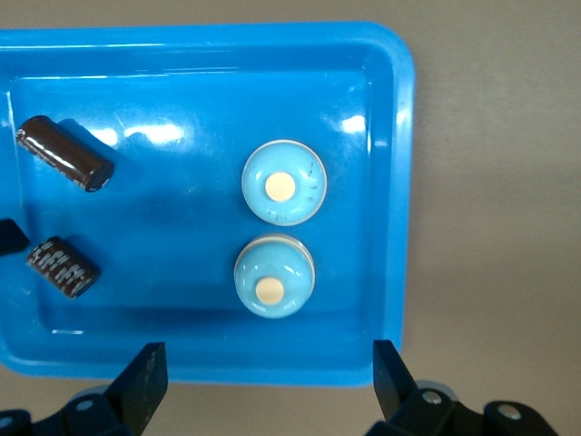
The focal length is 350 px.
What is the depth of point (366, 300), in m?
0.286
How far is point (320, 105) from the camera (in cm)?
26.5
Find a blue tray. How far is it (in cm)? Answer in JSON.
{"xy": [180, 100], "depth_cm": 27.0}
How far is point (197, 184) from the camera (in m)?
0.280
